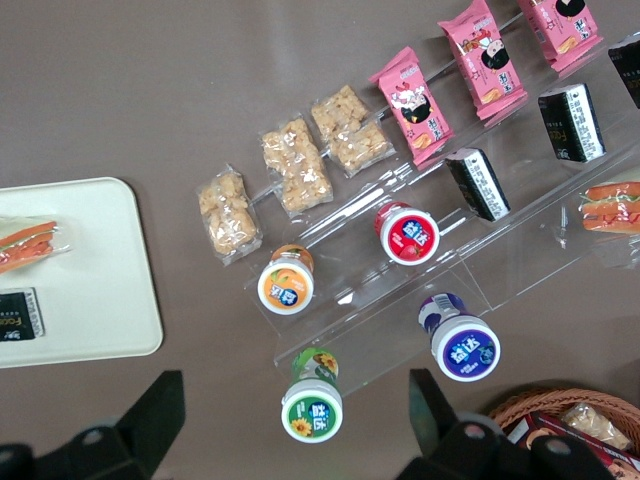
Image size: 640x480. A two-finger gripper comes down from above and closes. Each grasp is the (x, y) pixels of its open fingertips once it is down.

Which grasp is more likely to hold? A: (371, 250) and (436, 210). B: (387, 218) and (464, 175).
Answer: A

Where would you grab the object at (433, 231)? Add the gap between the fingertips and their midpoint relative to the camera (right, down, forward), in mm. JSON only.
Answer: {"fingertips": [[378, 258], [432, 205]], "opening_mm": 76, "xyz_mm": [83, -9, 398]}

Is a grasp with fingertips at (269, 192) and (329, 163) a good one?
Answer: Yes

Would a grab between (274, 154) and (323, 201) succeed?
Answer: No

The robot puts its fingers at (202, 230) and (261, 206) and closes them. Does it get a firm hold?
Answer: Yes

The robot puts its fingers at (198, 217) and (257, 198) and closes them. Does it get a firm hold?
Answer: Yes

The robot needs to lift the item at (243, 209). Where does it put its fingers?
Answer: [[201, 228], [259, 200]]

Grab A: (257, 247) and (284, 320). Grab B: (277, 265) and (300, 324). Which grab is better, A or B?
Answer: A

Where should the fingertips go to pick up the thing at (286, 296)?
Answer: [[255, 268], [322, 291]]

